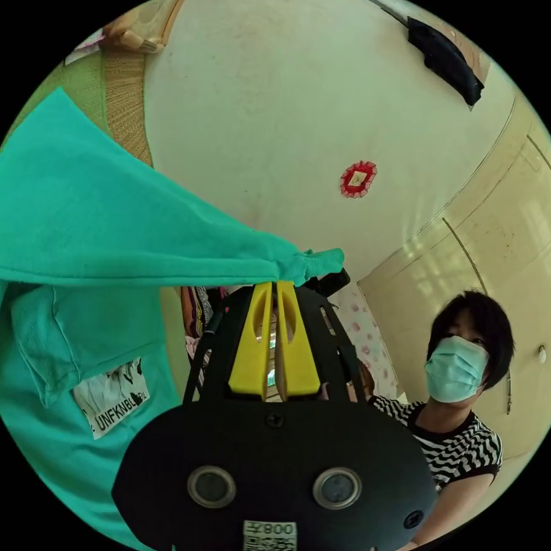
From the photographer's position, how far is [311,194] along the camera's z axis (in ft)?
3.403

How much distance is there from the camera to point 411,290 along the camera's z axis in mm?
2328

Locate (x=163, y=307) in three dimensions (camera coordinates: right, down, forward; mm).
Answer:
(-453, 121, 617)

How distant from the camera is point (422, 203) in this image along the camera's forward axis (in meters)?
1.443

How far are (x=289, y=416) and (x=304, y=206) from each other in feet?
3.918

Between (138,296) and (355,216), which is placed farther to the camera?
(355,216)

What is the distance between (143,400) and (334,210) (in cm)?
144.7

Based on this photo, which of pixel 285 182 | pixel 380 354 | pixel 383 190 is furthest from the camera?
pixel 380 354

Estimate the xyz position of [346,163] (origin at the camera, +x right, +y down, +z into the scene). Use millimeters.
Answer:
(416, -673, 886)

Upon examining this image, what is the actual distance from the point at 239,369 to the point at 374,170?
136.6 cm

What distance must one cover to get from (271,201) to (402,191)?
3.931 feet

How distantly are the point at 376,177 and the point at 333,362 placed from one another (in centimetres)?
140.6

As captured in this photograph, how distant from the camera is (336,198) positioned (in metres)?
1.126

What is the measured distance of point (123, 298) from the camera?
0.314 meters

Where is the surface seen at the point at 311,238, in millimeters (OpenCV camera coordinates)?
(302, -321, 1470)

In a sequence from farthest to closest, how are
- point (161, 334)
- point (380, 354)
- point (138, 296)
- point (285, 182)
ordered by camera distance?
point (380, 354) > point (285, 182) > point (161, 334) > point (138, 296)

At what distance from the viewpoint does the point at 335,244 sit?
171.2 centimetres

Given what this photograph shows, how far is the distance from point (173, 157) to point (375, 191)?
135.1cm

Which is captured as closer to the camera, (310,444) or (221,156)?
(310,444)

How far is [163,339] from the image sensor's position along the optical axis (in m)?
0.506

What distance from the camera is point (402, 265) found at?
2.457 meters

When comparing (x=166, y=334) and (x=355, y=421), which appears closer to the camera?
(x=355, y=421)

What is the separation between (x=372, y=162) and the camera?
91.4cm
